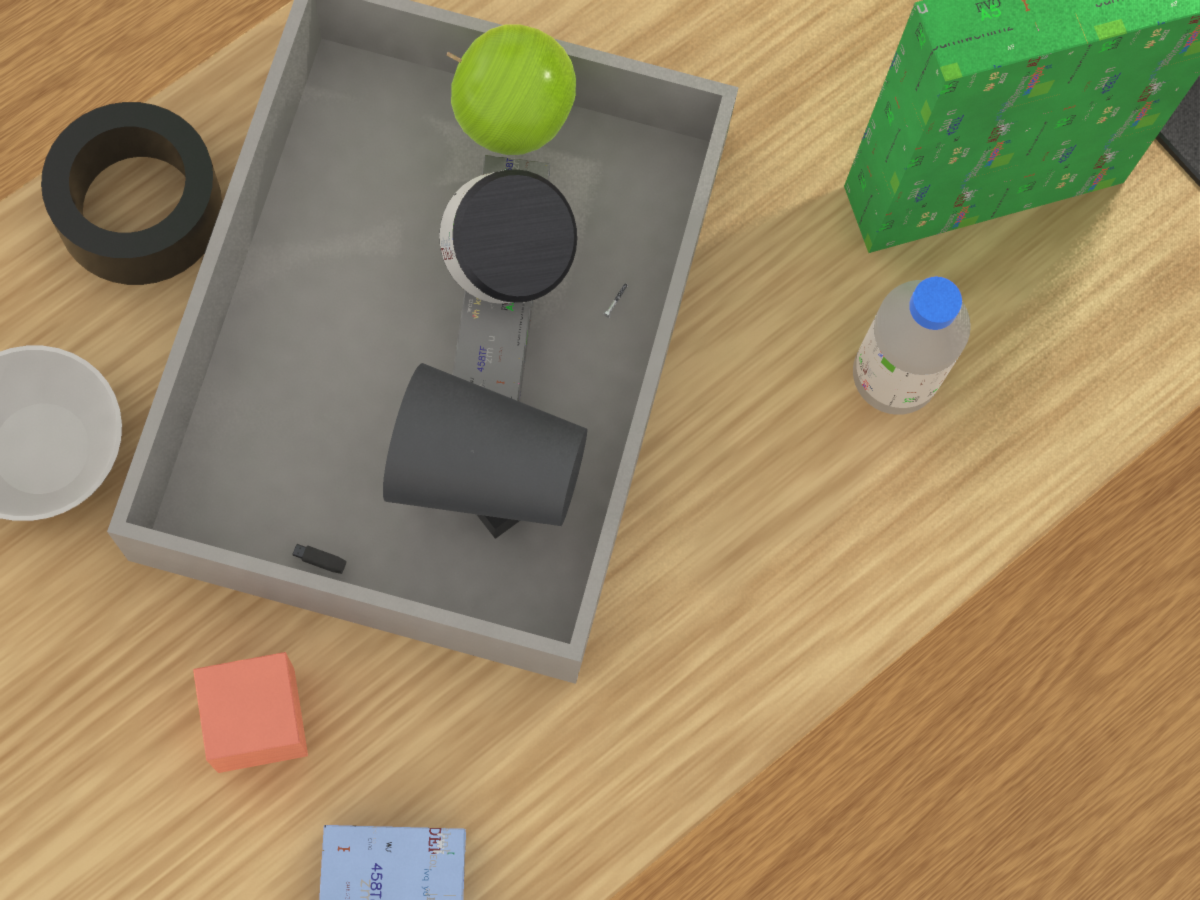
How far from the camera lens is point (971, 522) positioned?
1373 millimetres

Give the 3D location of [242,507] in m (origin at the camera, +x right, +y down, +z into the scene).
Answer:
(-0.233, 0.037, 1.350)

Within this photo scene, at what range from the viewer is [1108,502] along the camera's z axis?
2.066 metres

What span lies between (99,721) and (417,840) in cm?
21.9

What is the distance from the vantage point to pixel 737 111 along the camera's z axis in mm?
1451

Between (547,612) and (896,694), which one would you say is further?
(896,694)

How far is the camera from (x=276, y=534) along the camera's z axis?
1.346 metres

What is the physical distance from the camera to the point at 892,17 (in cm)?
147.8

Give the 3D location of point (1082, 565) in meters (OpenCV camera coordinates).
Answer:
(0.476, 0.114, 2.046)

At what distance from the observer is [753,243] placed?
142.3cm

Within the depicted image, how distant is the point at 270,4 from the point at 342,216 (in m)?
0.848

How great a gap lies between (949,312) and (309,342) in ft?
1.393

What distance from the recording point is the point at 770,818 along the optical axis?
1.961 metres

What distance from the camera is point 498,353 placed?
1.349 m

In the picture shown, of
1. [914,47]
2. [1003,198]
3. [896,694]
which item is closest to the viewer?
[914,47]

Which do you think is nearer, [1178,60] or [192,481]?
[1178,60]

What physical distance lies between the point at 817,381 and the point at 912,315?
0.134 m
